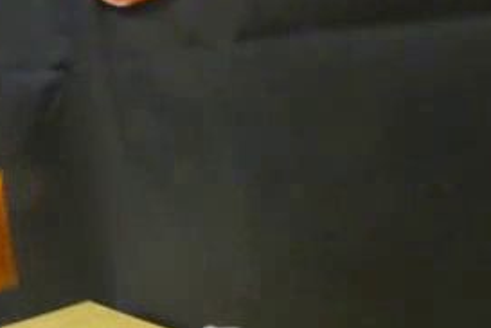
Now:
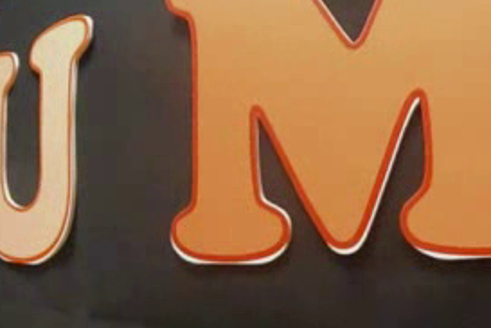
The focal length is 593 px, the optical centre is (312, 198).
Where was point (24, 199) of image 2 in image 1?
out of view
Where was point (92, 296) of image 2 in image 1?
[242, 6]
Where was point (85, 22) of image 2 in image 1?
out of view
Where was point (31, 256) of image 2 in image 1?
out of view
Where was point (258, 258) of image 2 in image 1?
out of view
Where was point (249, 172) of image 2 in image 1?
out of view
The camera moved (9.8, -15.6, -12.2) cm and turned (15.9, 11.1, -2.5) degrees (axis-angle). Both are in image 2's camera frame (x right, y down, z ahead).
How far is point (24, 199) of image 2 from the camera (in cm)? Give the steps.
Match in image 1: out of view, so can't triangulate
Estimated depth ≈ 60.9 cm
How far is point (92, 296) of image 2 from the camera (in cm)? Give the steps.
Match in image 1: (242, 6)
Lens distortion: too large to triangulate
Estimated depth ≈ 54.9 cm
